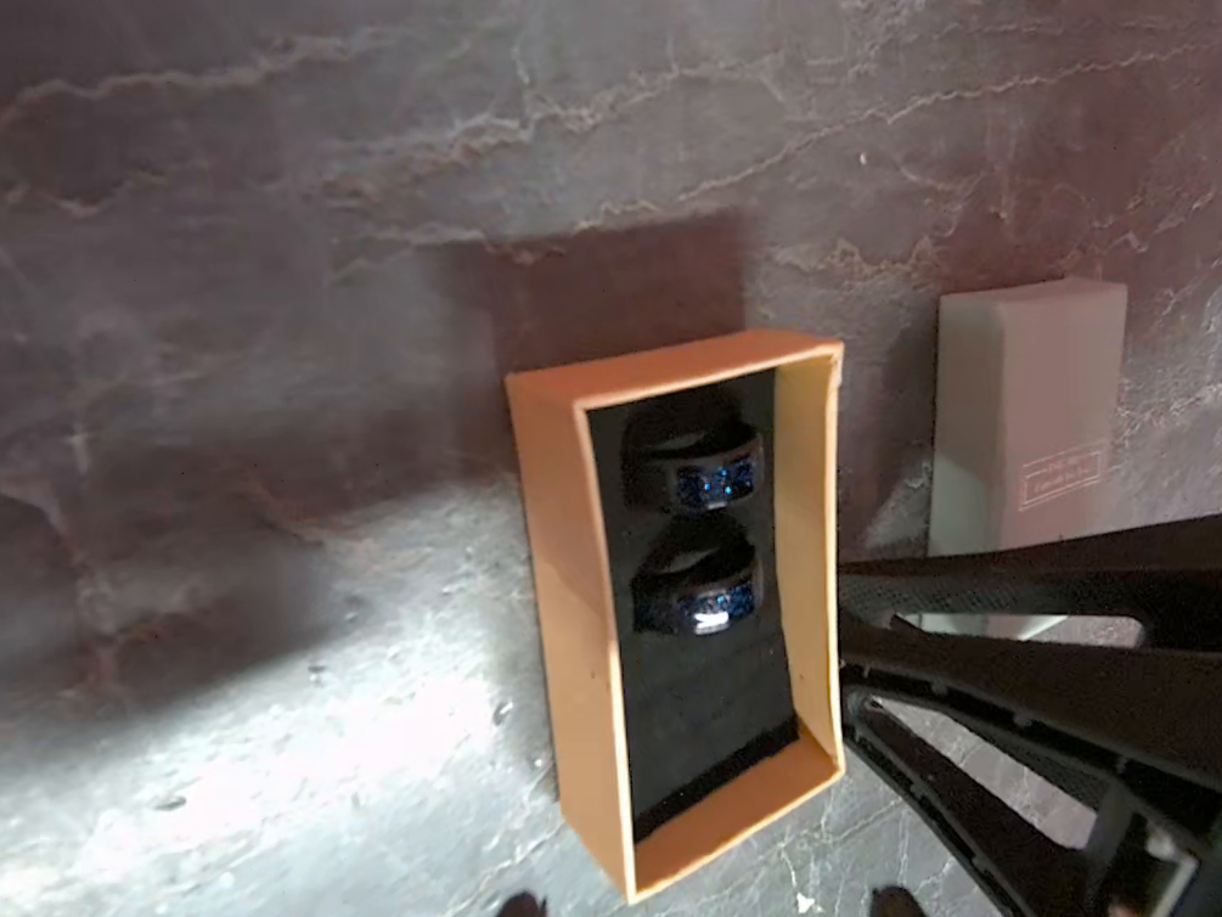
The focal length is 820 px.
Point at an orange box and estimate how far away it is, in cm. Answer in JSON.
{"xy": [550, 395], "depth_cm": 11.5}
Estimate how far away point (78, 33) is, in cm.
8.9
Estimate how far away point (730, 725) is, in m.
0.149
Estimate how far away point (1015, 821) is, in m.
0.152
